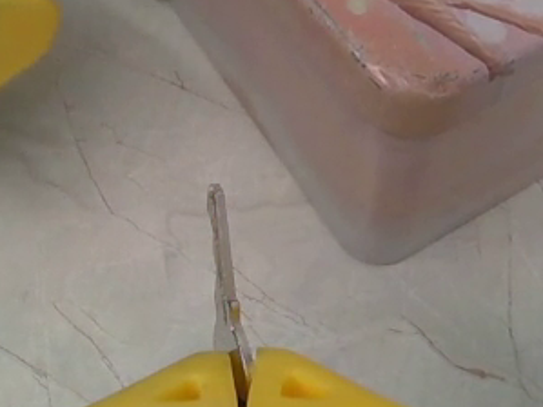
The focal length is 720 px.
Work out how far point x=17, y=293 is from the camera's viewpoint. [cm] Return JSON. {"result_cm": 20.6}
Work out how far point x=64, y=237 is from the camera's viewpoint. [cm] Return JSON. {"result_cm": 21.4}
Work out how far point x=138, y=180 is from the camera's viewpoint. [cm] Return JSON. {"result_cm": 22.2}
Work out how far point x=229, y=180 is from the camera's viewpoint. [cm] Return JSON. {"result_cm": 22.2}
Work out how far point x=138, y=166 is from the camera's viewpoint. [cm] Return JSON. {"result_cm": 22.5}
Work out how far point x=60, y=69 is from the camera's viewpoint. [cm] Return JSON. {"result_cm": 24.4}
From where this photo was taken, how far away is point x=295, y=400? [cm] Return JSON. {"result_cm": 8.0}
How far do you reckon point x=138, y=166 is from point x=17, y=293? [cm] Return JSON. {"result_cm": 5.3}
